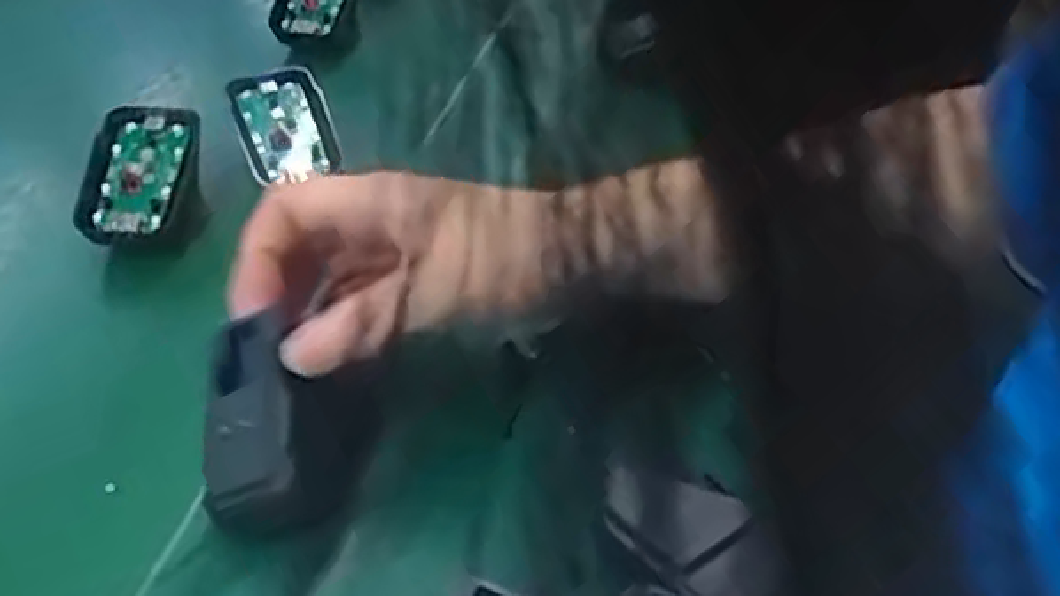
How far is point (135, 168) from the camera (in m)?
0.44
